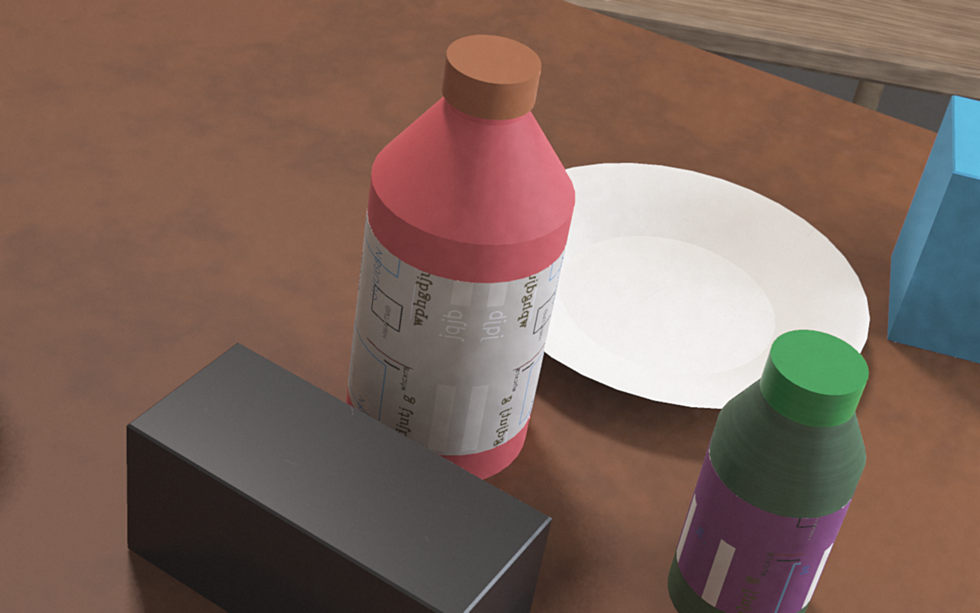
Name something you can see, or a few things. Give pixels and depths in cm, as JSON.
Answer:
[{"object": "bottle", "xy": [774, 483], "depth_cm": 46.5}]

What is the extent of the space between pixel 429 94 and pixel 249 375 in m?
0.295

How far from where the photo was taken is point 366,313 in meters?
0.524

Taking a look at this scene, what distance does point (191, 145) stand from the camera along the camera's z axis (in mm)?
694

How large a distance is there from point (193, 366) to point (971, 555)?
0.296m

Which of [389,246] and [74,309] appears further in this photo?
[74,309]

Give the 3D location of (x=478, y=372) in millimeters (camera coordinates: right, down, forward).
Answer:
(-4, 22, 517)

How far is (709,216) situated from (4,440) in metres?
0.320

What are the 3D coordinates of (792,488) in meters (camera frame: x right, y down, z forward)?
(0.091, 0.055, 0.464)

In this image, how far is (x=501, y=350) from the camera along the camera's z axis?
1.689 feet

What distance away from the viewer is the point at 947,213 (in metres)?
0.610

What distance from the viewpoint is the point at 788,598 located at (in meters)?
0.496

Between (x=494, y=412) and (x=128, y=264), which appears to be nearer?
(x=494, y=412)

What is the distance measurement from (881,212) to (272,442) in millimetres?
372

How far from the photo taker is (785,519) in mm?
471

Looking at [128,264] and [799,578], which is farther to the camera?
[128,264]

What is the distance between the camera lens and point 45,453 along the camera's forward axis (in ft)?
1.753

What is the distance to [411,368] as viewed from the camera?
0.518 m
